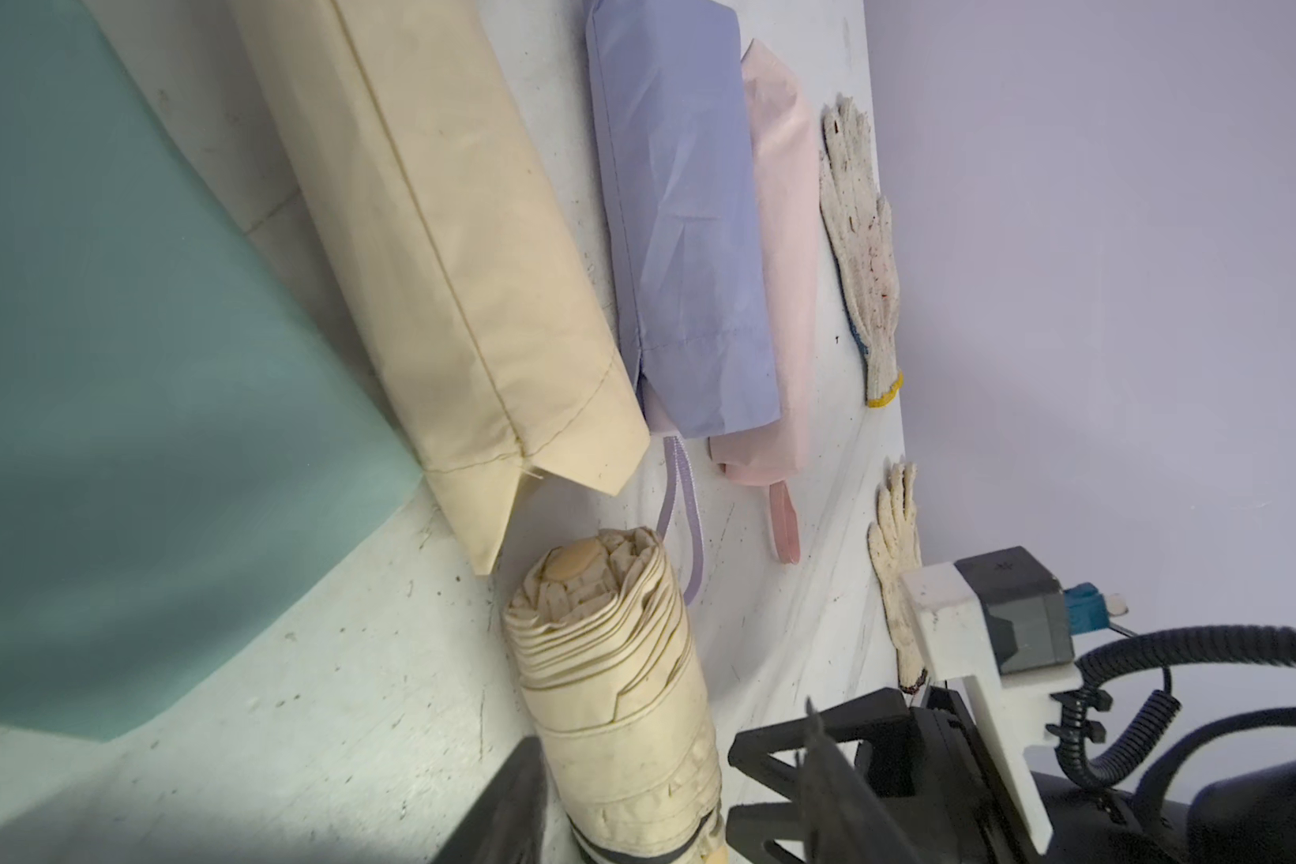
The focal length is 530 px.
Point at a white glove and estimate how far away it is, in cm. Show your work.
Position in the image: (857, 211)
Endpoints: (832, 107), (897, 390)
Apparent size = √((897 - 832)² + (390 - 107)²) = 290 px
Physical size ≈ 22.5 cm
Depth = focal length · physical size / apparent size = 530 · 22.5 / 290 = 41.1 cm
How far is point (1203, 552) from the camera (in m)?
0.51
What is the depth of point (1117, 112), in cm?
43.4
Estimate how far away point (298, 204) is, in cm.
13.1
